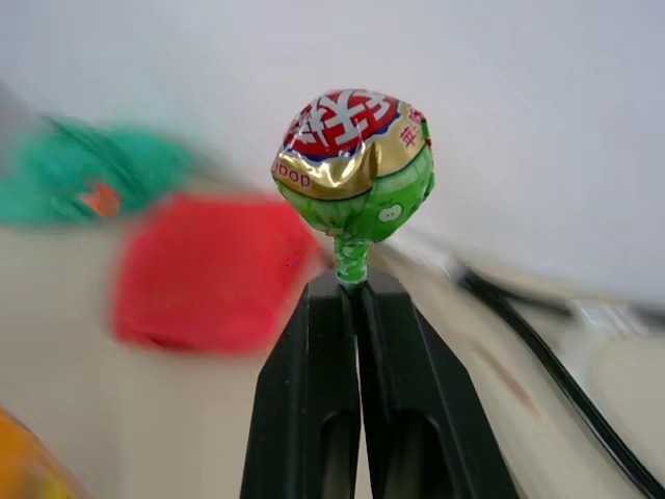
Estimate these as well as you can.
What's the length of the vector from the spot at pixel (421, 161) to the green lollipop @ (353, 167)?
14 mm
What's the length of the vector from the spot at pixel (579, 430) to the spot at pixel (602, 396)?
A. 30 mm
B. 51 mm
B
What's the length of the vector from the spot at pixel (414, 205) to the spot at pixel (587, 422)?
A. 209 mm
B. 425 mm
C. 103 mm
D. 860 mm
B
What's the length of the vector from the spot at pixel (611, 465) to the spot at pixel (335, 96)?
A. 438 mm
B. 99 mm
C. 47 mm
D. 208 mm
A
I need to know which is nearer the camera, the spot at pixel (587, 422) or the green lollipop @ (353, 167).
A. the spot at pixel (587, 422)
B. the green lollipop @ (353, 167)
B
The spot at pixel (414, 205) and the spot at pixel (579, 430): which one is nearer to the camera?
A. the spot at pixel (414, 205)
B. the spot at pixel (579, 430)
A
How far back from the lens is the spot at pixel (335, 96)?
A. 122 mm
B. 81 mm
B
